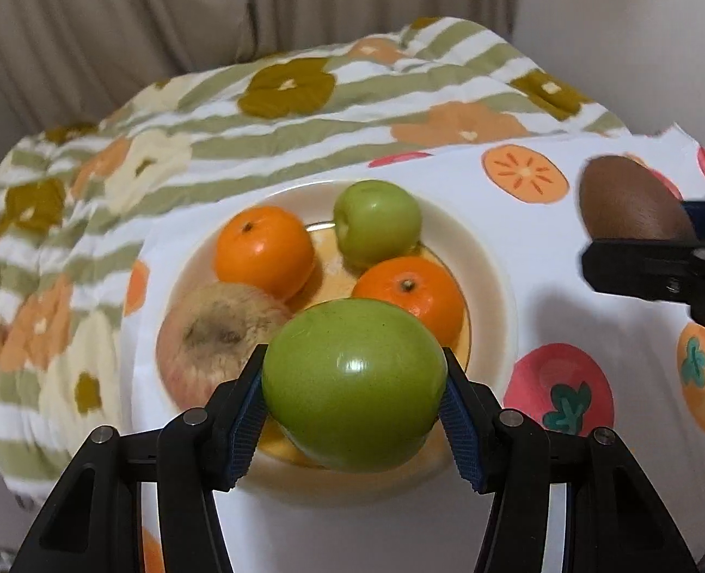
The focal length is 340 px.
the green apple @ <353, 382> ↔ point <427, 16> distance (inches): 56.0
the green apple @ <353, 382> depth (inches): 3.2
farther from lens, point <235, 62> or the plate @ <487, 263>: point <235, 62>
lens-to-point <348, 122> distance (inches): 25.2
